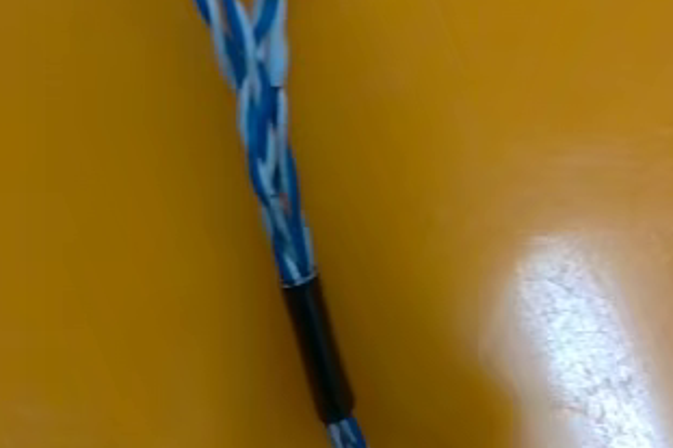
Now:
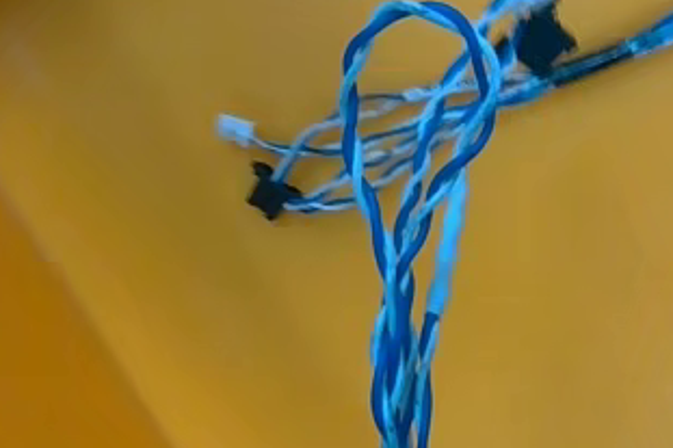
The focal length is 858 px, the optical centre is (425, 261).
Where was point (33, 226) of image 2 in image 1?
out of view
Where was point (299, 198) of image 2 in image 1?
out of view
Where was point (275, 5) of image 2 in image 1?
out of view
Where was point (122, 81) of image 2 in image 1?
out of view
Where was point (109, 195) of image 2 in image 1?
out of view
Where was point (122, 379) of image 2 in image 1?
out of view
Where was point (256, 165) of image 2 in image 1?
out of view
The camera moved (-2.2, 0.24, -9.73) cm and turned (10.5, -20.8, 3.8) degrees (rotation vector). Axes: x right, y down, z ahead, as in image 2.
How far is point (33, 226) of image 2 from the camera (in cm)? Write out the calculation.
In image 1: out of view, so can't triangulate
Depth by eye ~ 22.2 cm
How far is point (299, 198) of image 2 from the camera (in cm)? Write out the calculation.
In image 1: out of view, so can't triangulate
Depth by eye ~ 20.7 cm
